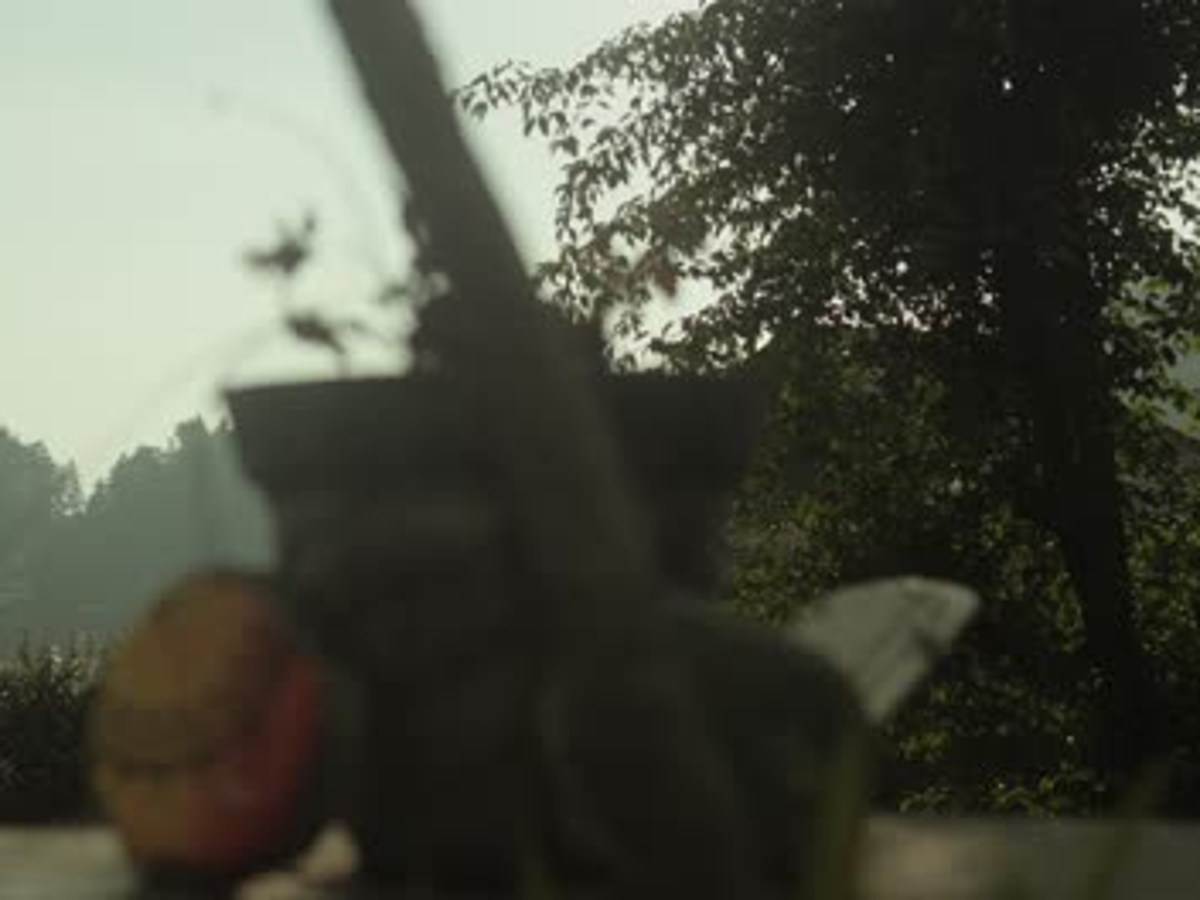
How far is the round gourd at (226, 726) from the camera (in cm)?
194.2
